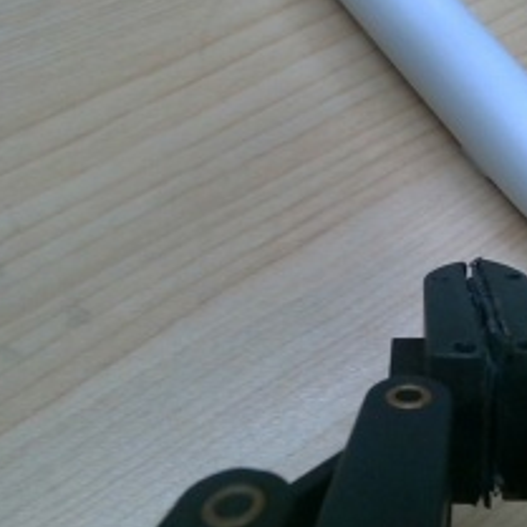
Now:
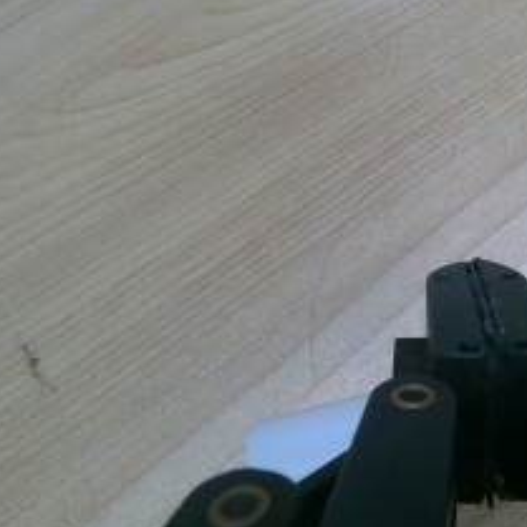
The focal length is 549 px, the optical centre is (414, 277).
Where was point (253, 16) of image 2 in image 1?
out of view
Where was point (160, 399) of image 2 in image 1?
[63, 77]
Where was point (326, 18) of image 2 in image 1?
out of view
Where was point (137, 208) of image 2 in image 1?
out of view
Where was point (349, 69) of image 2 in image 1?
out of view
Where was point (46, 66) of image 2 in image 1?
out of view
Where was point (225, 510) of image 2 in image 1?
on the gripper
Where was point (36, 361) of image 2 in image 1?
out of view
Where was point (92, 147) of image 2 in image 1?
out of view
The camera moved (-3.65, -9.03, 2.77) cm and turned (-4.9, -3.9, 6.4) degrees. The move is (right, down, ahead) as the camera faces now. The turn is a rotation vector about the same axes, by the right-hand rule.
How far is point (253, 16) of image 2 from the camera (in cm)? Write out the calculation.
Match in image 1: out of view, so can't triangulate
Estimated depth ≈ 16.7 cm
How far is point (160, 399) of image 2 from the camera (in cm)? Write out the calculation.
Match in image 1: (63, 77)
Lens distortion: small
Corrected for the turn = (63, 77) rotated by (4.9, 3.9, -6.4) degrees = (81, 70)
Disparity in y = 70 − 399 = -329 px
Pixels from centre = 70 − 277 = -207 px
Depth = (focal length × move down − pixels from centre × move ahead) / disparity = (549 × (-9.03) − (-207) × 2.77) / (-329) = (-4957.47 − (-573.39)) / (-329) = -4384.08 / (-329) = 13.3 cm
